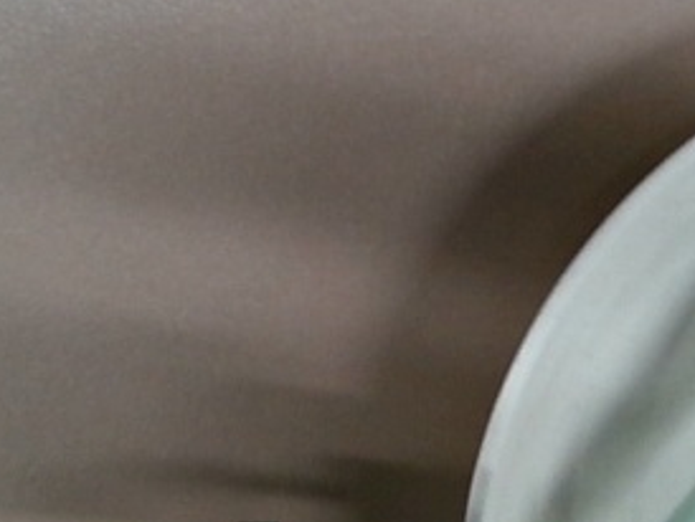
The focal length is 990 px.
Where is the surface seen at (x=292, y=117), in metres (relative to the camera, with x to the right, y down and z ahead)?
(-0.009, -0.026, 0.181)

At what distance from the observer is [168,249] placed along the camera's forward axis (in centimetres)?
18.5

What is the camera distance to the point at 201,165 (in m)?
0.18

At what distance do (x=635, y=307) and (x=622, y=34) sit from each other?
0.176 feet

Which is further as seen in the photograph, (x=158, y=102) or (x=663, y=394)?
(x=663, y=394)

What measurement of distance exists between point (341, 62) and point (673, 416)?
9.9 centimetres

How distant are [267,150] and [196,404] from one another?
0.05 meters

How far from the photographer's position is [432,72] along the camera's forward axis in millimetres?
181

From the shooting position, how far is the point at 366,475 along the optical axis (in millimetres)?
197

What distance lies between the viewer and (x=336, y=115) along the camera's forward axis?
0.18 m

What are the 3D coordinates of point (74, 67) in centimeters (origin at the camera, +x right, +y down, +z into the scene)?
(-4.6, -3.4, 17.6)

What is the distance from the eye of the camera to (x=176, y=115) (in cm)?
17.9

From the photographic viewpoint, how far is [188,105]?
0.18 metres

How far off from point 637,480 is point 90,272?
0.12 meters

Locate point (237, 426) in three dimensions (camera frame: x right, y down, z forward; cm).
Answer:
(-2.1, 3.2, 19.3)

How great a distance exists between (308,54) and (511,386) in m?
0.07

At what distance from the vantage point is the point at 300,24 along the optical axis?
177mm

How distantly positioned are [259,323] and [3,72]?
0.06 meters

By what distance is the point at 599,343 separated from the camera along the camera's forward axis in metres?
0.19
